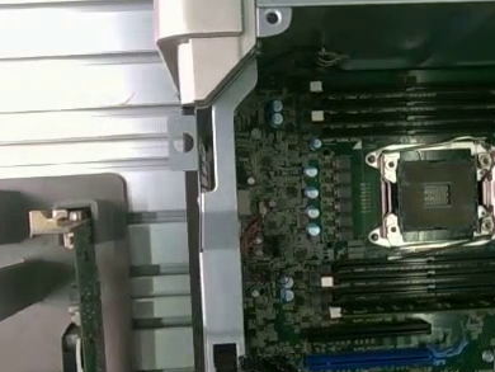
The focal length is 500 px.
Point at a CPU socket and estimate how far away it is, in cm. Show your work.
Pixel: (439, 189)
Endpoints: (434, 144), (440, 246)
Span in pixels = √((440 − 434)² + (246 − 144)²) = 102 px
Actual span ≈ 7.4 cm
Depth = focal length × actual span ÷ span in pixels = 500 × 7.4 ÷ 102 = 36.3 cm
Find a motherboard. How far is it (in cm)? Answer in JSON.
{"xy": [430, 212], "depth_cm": 35.9}
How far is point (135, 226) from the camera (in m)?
0.375
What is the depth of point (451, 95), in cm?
35.6
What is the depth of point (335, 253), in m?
0.360
